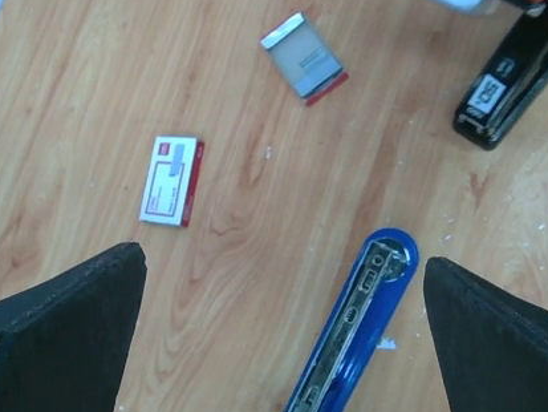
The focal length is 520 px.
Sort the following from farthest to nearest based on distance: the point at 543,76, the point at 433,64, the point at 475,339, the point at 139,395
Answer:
1. the point at 139,395
2. the point at 433,64
3. the point at 543,76
4. the point at 475,339

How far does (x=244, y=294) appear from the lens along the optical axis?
37.6cm

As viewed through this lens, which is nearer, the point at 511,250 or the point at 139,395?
the point at 511,250

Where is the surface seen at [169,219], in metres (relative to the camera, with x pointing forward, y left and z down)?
(0.396, 0.080, 0.011)

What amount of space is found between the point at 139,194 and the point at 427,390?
261mm

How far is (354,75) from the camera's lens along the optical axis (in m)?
0.38

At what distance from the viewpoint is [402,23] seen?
0.37 meters

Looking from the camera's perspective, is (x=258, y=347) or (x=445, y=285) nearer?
(x=445, y=285)

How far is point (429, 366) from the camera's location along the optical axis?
1.055 ft

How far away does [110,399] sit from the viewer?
12.6cm

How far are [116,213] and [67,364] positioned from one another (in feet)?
1.12

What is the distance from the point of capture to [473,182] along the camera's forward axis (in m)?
0.33

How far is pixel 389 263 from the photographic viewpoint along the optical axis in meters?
0.32

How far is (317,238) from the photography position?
36.4cm

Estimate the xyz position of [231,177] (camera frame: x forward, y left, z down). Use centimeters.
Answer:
(39.8, 3.2, -2.2)

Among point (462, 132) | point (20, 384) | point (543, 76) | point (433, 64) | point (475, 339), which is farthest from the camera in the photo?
point (433, 64)

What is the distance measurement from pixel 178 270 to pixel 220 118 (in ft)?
0.40

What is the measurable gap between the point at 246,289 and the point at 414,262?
0.12 metres

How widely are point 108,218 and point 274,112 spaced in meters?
0.17

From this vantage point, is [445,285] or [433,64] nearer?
[445,285]

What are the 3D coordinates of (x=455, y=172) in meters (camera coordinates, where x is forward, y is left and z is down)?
(0.338, -0.119, -0.022)

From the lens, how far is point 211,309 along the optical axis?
38.3 centimetres

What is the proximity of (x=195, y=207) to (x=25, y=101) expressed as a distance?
0.732ft
